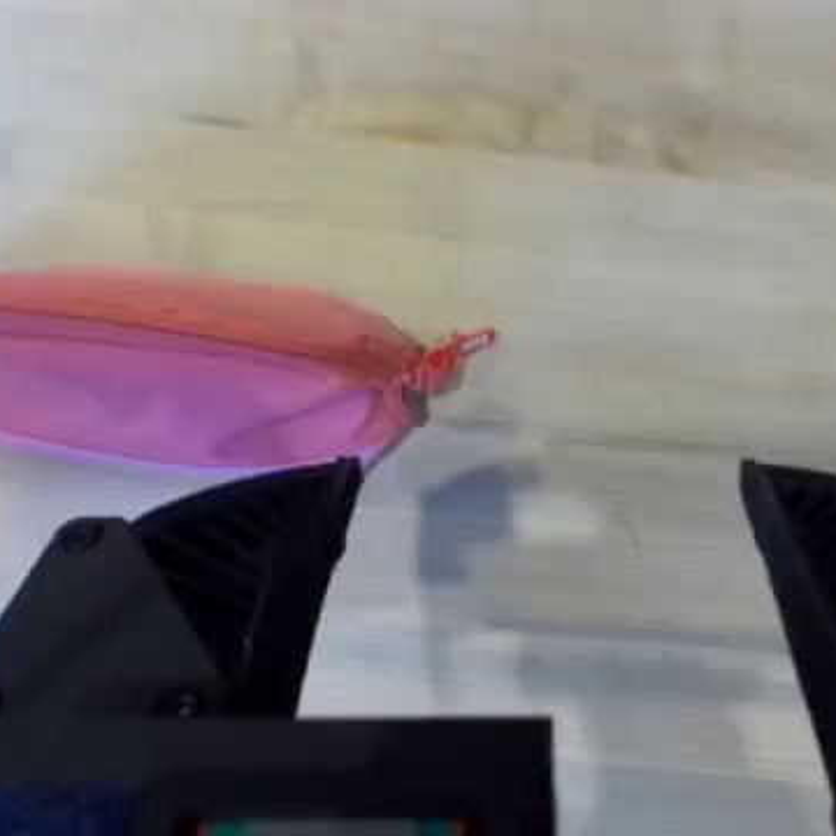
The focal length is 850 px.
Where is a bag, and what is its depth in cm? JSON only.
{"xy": [142, 368], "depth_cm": 35.9}
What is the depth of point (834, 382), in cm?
41.2
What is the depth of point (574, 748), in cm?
39.3
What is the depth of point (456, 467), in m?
0.40
